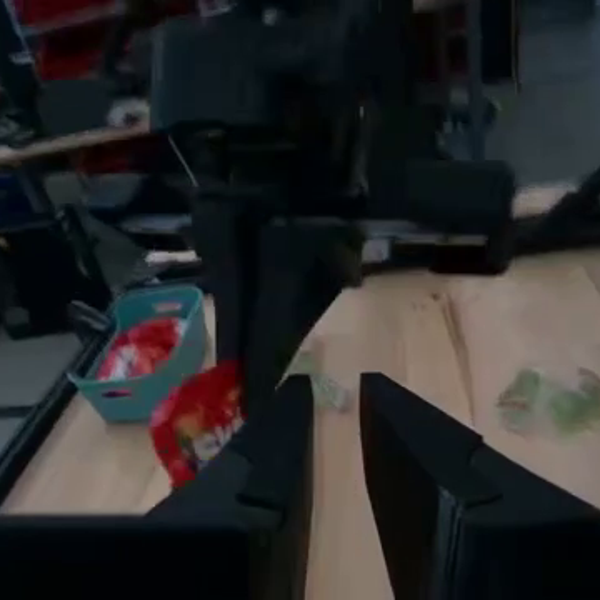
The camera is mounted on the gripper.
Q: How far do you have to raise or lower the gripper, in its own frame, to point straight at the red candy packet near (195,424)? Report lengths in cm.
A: down 5.3 centimetres
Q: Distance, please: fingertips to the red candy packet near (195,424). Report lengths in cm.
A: 10.0 centimetres
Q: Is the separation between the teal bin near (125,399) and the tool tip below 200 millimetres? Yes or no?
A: no
